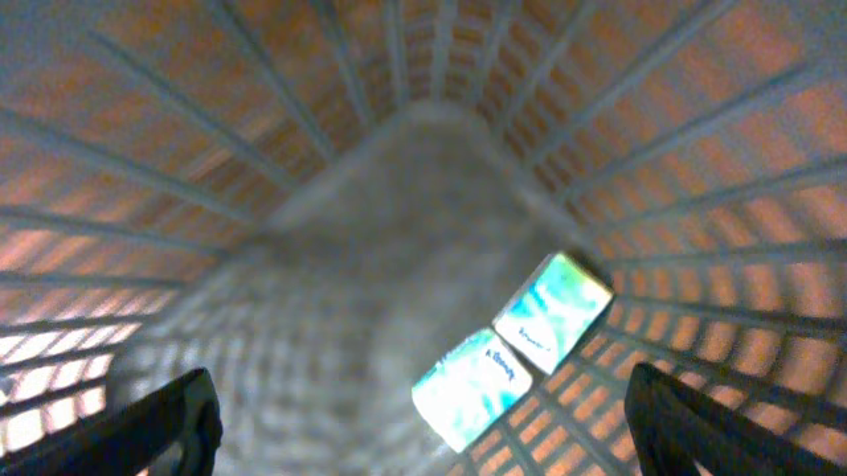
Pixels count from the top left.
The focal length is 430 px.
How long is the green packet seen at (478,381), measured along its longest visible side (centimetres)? Best guess, 8.0 cm.
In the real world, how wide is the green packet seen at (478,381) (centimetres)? Around 5.7 cm, I'd say.
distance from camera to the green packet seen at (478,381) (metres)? Close to 0.316 m.
